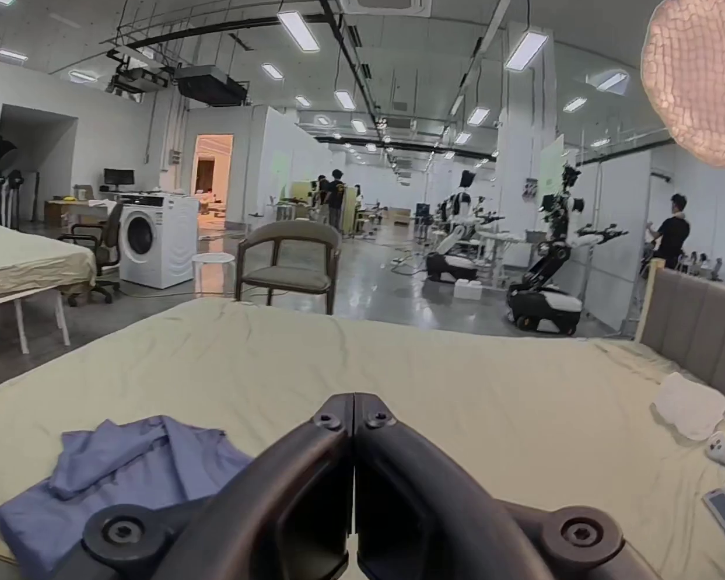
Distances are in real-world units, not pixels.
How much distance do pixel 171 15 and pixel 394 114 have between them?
6348mm

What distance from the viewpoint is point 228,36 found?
19.300ft

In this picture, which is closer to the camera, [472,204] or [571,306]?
[571,306]

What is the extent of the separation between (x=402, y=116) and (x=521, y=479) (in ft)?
28.218

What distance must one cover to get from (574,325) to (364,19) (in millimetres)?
7071

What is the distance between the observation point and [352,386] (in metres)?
0.801

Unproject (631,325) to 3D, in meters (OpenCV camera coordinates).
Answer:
(2.557, 0.414, 2.483)

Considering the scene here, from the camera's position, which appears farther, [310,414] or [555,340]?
[555,340]

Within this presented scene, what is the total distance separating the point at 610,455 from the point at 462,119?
8.380 meters

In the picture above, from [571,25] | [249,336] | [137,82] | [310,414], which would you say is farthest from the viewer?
[137,82]

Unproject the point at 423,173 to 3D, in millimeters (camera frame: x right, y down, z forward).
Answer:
(1520, -2825, 7654)

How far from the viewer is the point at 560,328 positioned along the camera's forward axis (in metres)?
2.655

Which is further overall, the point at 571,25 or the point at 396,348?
the point at 571,25

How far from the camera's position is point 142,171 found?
21.598 ft

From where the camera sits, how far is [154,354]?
78.2 centimetres

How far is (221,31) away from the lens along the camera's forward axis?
3.967m

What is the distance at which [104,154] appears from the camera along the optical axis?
5.415 m

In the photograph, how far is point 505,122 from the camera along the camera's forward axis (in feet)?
18.325

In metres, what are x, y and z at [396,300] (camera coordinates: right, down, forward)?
(0.354, 0.110, 3.457)

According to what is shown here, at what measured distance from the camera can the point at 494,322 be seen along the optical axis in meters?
2.960

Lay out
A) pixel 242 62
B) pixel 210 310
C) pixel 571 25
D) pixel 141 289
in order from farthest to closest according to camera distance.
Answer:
pixel 242 62 → pixel 571 25 → pixel 141 289 → pixel 210 310

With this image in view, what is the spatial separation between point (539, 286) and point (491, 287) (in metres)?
1.306

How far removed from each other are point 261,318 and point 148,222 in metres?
2.111
